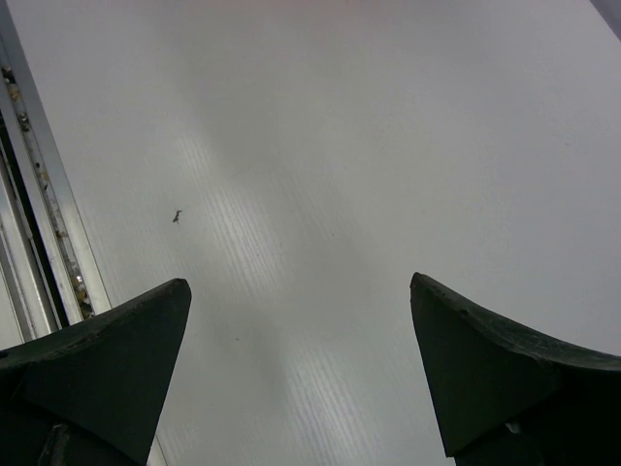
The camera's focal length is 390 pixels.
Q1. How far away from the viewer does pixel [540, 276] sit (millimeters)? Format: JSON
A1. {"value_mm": 375}

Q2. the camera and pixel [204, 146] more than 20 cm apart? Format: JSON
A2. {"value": true}

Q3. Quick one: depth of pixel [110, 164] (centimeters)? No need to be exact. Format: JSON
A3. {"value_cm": 33}

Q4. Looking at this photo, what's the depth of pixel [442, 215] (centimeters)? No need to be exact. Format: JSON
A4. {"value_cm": 37}

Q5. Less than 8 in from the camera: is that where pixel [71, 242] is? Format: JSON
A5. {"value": false}

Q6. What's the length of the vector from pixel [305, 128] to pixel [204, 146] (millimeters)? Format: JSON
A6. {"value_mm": 98}

